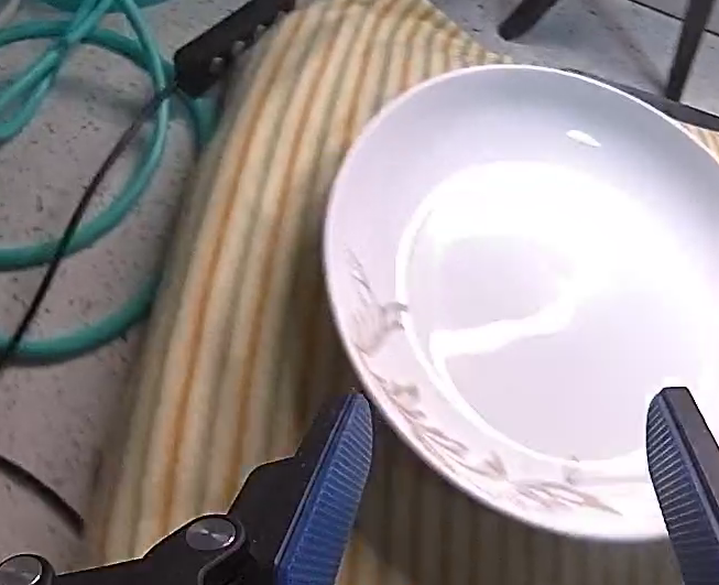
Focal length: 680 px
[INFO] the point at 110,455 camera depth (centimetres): 19
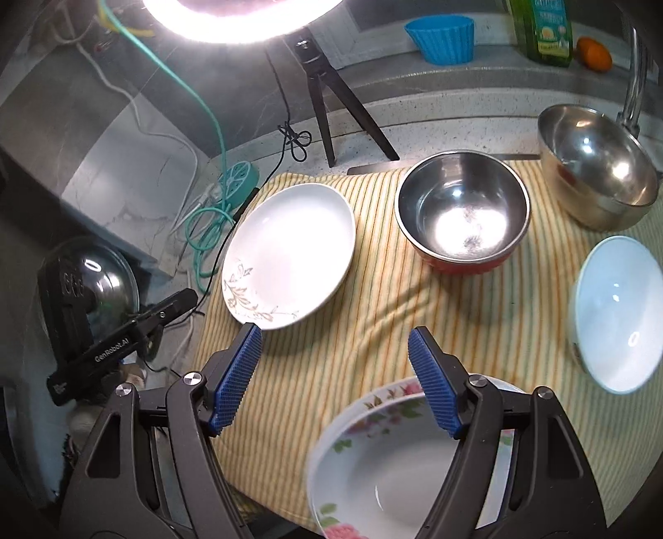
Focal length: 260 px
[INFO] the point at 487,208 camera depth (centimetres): 20
